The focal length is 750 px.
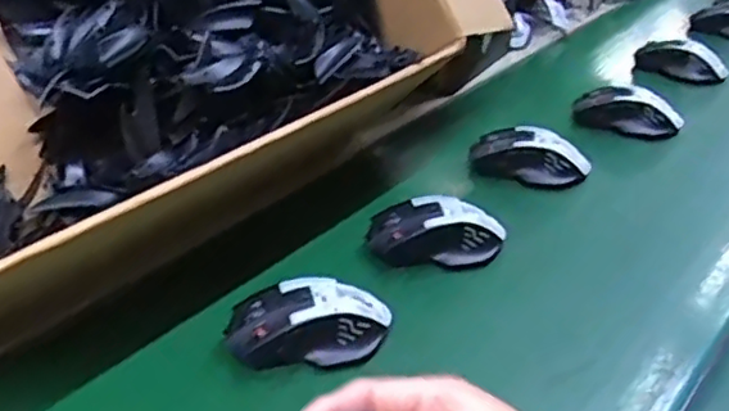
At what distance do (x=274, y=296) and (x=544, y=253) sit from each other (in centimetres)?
33.7

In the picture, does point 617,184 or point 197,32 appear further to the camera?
point 617,184

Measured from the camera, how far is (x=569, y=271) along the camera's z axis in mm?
768

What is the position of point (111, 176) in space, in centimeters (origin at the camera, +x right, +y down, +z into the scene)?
(-21.4, -2.4, 63.3)

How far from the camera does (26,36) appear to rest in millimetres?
671

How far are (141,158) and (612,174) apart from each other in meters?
0.464

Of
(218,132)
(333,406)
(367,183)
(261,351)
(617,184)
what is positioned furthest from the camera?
(367,183)

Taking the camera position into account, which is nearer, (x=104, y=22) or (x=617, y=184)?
(x=104, y=22)

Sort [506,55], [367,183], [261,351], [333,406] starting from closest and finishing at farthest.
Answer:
[333,406] → [261,351] → [367,183] → [506,55]

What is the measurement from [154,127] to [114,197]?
7.7 cm

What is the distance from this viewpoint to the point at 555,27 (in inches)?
44.39

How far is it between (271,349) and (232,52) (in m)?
0.304

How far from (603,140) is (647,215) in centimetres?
10.1

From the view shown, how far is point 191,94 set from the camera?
666 millimetres

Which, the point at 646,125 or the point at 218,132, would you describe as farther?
the point at 646,125

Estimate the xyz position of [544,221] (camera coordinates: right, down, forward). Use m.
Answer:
(0.183, 0.016, 0.760)

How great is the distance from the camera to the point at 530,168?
74.7 centimetres

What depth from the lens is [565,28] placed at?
3.745 ft

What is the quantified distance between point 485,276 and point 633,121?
240 millimetres

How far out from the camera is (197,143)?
2.200ft

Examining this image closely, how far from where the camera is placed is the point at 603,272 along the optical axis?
2.465 ft

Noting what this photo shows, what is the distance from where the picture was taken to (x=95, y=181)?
633mm

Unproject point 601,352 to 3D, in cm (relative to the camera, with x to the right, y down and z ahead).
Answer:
(24.4, 15.2, 77.3)
